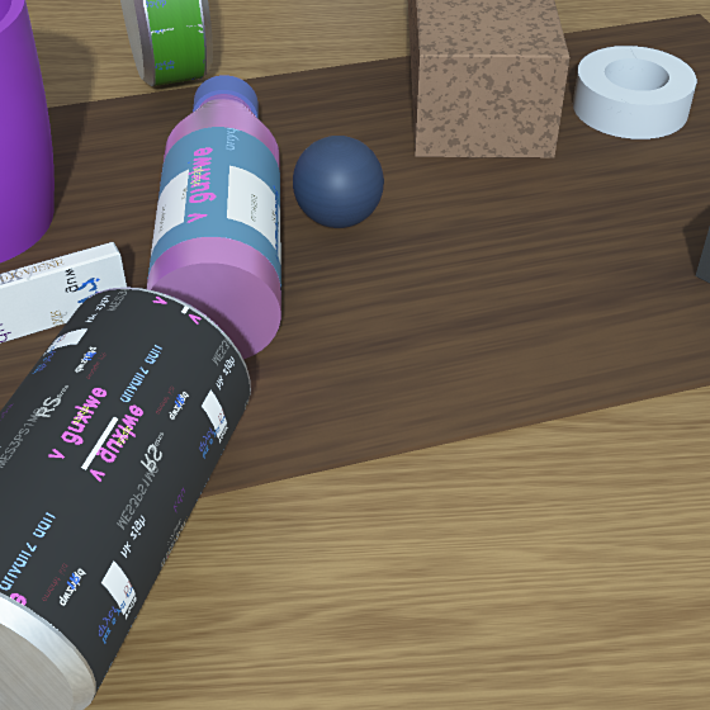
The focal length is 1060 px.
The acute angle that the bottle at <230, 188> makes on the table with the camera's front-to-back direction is 3 deg.
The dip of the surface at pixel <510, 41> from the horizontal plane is 0 deg.
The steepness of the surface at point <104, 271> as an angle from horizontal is 90 deg.
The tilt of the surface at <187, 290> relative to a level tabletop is 90 deg.
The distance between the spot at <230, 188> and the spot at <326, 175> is 51 millimeters.
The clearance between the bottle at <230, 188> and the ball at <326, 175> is 5 millimeters.
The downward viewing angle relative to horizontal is 44 deg.
